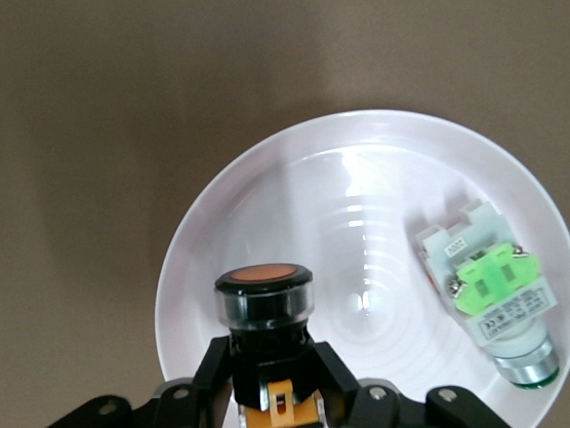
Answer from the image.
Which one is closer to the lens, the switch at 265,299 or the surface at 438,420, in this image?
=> surface at 438,420
